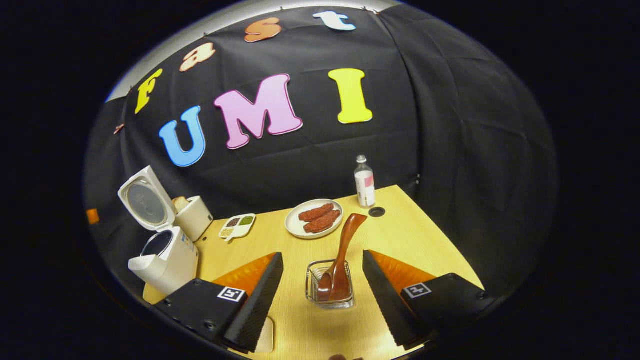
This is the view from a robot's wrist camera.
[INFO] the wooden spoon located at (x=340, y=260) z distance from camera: 8.5 in.
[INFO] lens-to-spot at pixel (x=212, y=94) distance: 19.9 in.
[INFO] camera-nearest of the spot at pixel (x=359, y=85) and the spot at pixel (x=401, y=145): The spot at pixel (x=359, y=85).
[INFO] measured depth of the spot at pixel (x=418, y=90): 21.6 in.
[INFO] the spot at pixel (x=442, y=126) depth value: 20.8 in.
